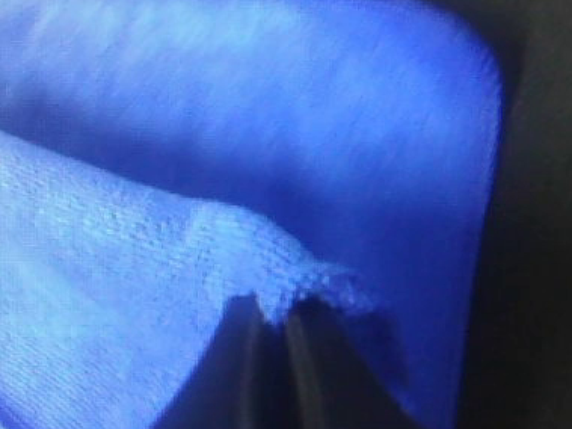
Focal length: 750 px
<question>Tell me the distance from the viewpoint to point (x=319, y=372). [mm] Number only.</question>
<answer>92</answer>
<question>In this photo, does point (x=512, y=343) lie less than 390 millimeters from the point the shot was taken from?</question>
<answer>Yes</answer>
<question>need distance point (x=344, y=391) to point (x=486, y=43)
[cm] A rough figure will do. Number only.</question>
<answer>14</answer>
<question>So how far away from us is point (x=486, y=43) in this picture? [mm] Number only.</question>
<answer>198</answer>
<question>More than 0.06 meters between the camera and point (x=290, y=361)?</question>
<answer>Yes</answer>
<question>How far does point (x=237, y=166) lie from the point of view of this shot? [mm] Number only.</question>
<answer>214</answer>
